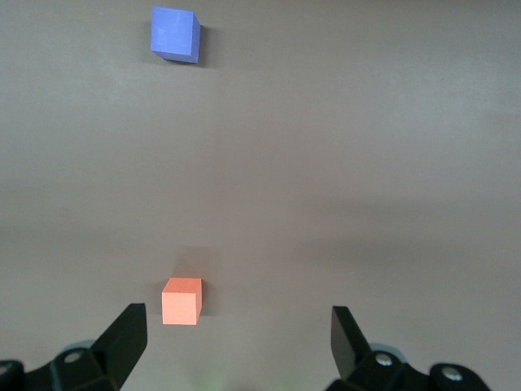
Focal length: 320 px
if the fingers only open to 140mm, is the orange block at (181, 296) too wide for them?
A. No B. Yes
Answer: A
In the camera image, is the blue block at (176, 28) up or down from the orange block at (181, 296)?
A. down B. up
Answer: B
